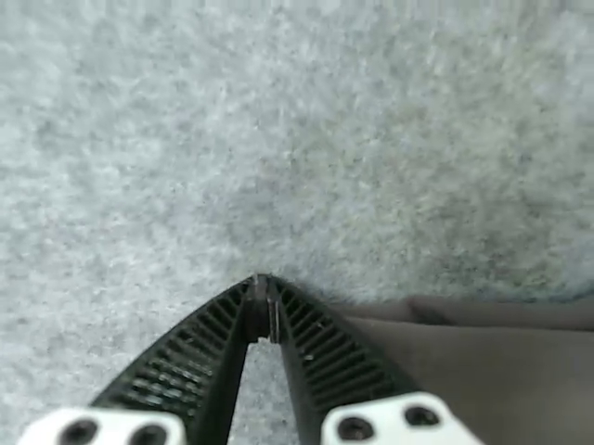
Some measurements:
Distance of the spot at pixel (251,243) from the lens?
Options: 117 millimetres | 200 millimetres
117 millimetres
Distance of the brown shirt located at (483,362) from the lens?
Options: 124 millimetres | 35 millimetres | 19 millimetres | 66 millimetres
124 millimetres
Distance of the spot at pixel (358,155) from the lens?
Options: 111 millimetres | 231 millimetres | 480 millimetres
111 millimetres
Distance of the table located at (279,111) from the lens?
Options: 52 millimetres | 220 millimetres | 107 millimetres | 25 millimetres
107 millimetres
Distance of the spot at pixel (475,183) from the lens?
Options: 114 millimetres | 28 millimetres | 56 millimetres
114 millimetres
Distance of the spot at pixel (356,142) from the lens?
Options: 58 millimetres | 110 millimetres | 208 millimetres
110 millimetres
